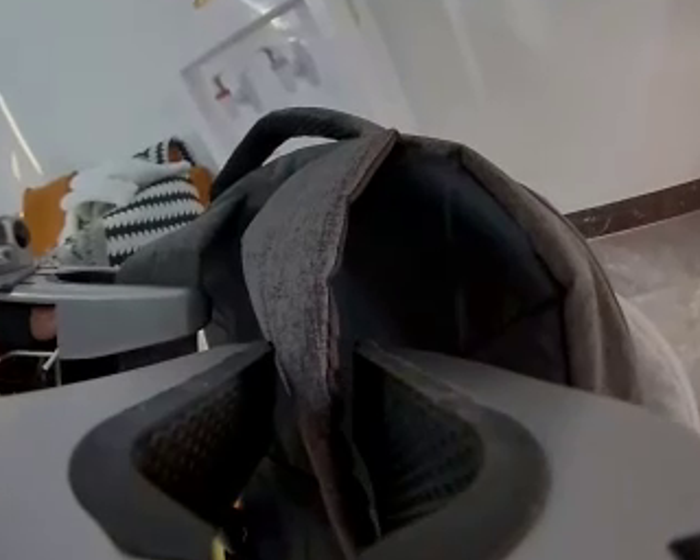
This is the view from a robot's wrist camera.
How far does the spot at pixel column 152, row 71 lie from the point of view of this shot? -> Estimated at 710mm.
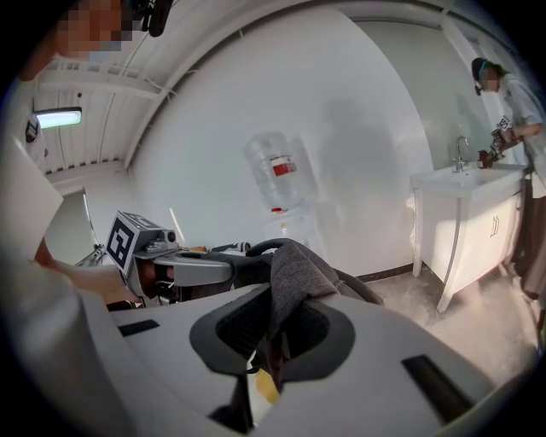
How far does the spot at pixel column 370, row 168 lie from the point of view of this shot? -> Estimated at 710mm.
